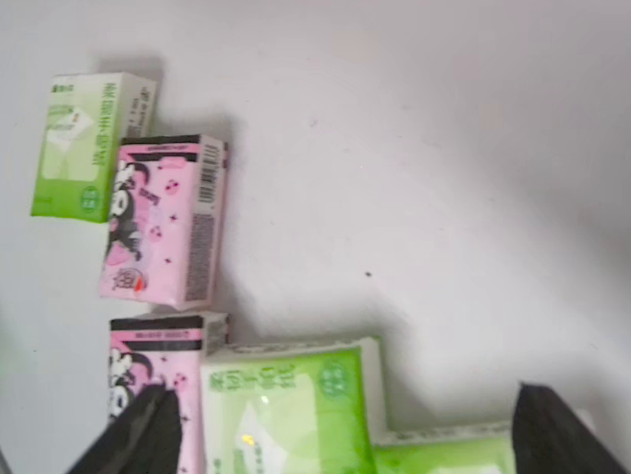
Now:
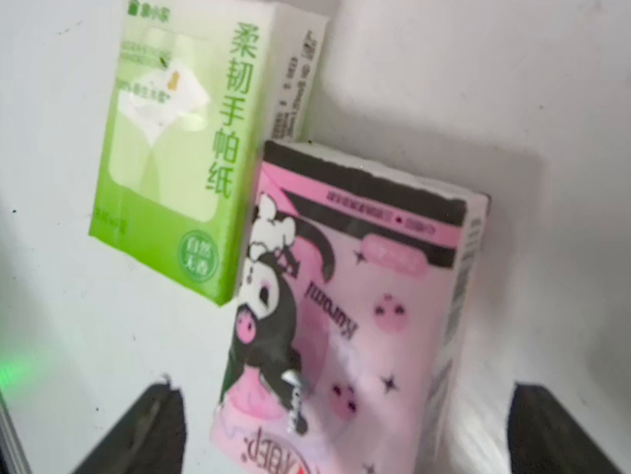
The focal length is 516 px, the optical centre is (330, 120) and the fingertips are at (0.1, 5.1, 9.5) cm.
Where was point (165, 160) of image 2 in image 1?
[71, 157]
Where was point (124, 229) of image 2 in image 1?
[51, 202]
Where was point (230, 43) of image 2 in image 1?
[101, 93]
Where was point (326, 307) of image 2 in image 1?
[146, 196]
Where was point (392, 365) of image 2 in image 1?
[175, 209]
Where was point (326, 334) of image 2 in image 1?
[147, 208]
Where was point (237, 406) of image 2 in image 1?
[110, 264]
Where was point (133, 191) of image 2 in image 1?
[55, 179]
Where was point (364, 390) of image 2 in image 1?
[163, 225]
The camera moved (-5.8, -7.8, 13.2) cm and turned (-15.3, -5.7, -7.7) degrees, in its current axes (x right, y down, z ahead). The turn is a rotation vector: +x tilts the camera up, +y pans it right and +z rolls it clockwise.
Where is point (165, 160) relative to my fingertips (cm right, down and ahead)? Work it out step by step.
Same point in image 1: (71, 157)
Lens distortion: small
Corrected for the turn = (71, 157) rotated by (15.3, 5.7, 7.7) degrees = (134, -12)
Shift in y = -12 - 160 = -172 px
Pixels from centre = -12 - 120 = -132 px
Depth = (focal length * move down - pixels from centre * move ahead) / shift = (516 * (-7.8) - (-132) * 13.2) / (-172) = (-4024.8 - (-1742.4)) / (-172) = -2282.4 / (-172) = 13.3 cm
Right of the camera = (x - centre x) * depth / focal length = (165 - 330) * 13.3 / 516 = -4.3 cm
Down from the camera = (y - centre y) * depth / focal length = (160 - 120) * 13.3 / 516 = 1.0 cm
Offset = (right, down, depth) - fingertips = (-4.3, 1.0, 13.3) - (0.1, 5.1, 9.5) = (-4.4, -4.1, 3.8) cm
Between the fingers? no
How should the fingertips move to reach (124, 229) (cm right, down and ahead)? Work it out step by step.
Same point in image 1: (51, 202)
Lens distortion: small
Corrected for the turn = (51, 202) rotated by (15.3, 5.7, 7.7) degrees = (115, 30)
Shift in y = 30 - 229 = -199 px
Pixels from centre = 30 - 120 = -90 px
Depth = (focal length * move down - pixels from centre * move ahead) / shift = (516 * (-7.8) - (-90) * 13.2) / (-199) = (-4024.8 - (-1188)) / (-199) = -2836.8 / (-199) = 14.3 cm
Right of the camera ~ -5.7 cm
Down from the camera ~ 2.8 cm
Offset = (right, down, depth) - fingertips = (-5.7, 2.8, 14.3) - (0.1, 5.1, 9.5) = (-5.8, -2.3, 4.8) cm
Between the fingers? no
